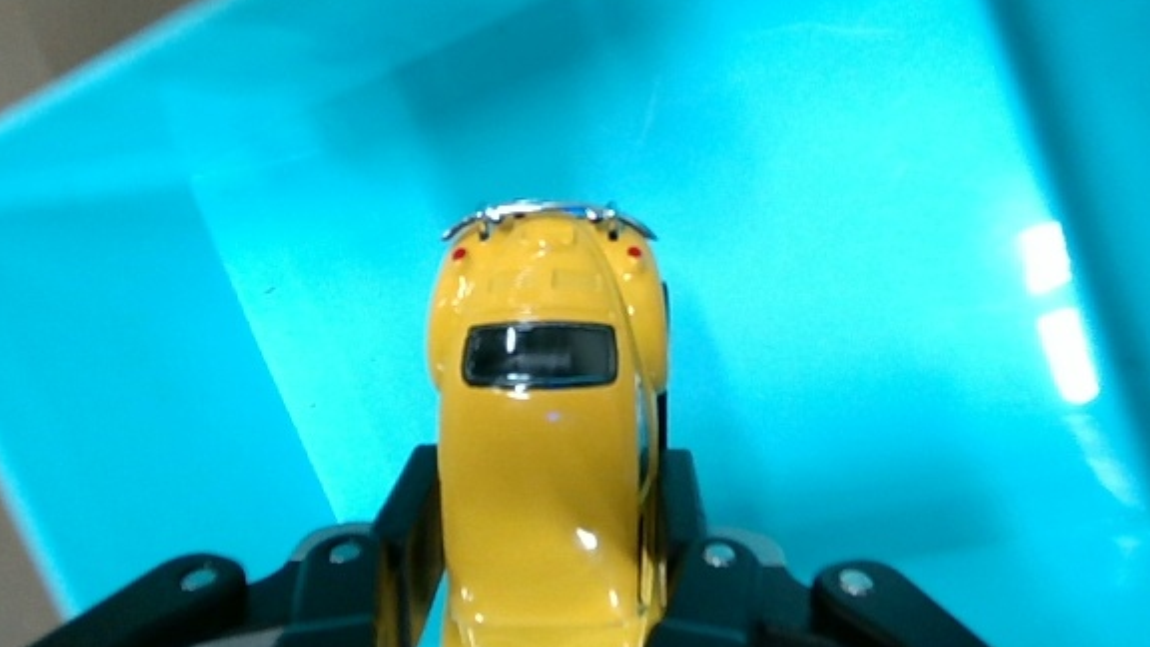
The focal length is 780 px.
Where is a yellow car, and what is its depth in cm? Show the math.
Pixel: (548, 344)
Edge pixels: (440, 445), (661, 445)
Apparent size = 661 - 440 = 221 px
Actual size ≈ 3.9 cm
Depth = focal length × actual size / apparent size = 780 × 3.9 / 221 = 13.8 cm
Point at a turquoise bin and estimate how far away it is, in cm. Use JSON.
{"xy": [863, 4], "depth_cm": 22.8}
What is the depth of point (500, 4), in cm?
25.4
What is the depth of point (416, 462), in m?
0.148
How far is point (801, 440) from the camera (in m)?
0.259
